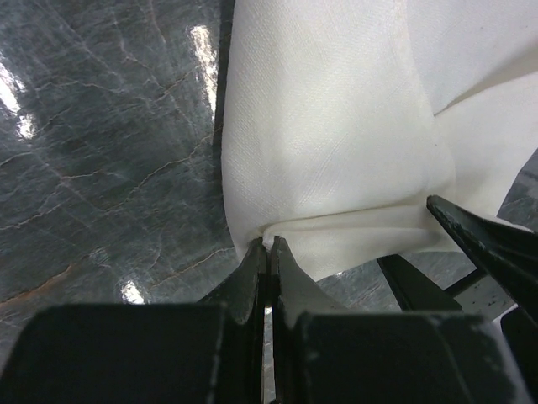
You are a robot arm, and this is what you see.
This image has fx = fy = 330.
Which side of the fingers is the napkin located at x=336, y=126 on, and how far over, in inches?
Right 1.2 in.
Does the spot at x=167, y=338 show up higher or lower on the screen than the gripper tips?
Lower.
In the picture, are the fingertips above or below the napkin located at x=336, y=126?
Below.
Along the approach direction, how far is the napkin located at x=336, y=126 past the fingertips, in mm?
45 mm.
